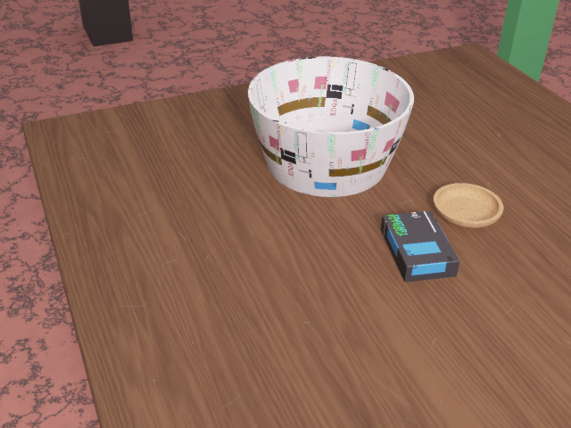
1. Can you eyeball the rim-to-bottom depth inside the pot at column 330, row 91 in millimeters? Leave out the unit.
104
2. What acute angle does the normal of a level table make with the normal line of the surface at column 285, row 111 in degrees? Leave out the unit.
75
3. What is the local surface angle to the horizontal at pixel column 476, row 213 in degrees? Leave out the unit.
0
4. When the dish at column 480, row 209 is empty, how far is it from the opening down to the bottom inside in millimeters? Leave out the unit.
13
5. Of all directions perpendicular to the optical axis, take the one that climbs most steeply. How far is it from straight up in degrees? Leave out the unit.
37
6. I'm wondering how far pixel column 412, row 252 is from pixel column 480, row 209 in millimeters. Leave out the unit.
149
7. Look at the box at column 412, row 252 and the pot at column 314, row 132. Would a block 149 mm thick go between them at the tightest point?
Nope
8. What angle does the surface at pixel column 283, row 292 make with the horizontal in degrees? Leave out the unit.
0
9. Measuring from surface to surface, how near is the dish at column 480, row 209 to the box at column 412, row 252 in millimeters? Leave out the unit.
16
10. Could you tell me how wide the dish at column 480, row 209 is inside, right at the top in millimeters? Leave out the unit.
74
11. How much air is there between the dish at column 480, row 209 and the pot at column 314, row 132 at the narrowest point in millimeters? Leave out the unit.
71
